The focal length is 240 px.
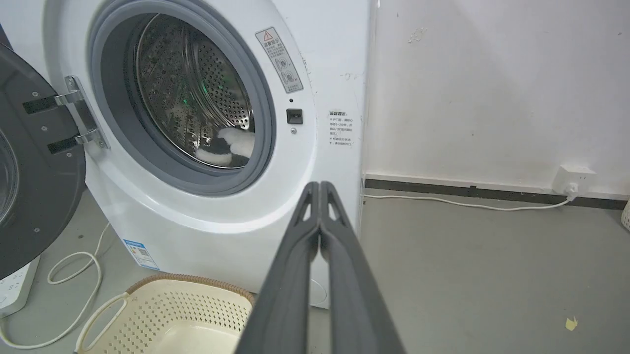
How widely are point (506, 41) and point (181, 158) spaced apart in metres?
0.885

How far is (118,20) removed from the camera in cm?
33.1

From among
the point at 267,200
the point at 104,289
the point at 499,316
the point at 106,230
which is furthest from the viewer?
the point at 106,230

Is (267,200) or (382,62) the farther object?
(382,62)

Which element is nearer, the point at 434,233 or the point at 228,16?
the point at 228,16

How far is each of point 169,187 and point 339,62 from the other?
1.385ft

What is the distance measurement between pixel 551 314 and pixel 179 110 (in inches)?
38.70

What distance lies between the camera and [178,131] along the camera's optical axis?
0.557 metres

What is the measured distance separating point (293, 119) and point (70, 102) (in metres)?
0.406

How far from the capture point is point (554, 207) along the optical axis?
80.3cm

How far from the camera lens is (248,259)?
521 millimetres

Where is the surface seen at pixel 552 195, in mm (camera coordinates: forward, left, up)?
(804, -829, -73)

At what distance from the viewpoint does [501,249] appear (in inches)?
27.33

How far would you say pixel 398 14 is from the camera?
0.664 m

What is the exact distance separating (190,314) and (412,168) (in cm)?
81.7

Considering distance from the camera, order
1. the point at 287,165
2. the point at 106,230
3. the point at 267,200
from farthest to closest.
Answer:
1. the point at 106,230
2. the point at 267,200
3. the point at 287,165

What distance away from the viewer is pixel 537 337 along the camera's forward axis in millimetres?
497

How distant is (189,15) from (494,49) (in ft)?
2.498

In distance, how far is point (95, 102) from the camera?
0.423 m

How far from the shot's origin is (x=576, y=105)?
667 millimetres

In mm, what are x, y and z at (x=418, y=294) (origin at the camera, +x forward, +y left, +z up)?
(605, -267, -303)

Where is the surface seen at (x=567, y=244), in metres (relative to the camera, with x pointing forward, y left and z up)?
(0.686, -0.761, -0.208)

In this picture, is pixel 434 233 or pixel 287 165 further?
pixel 434 233
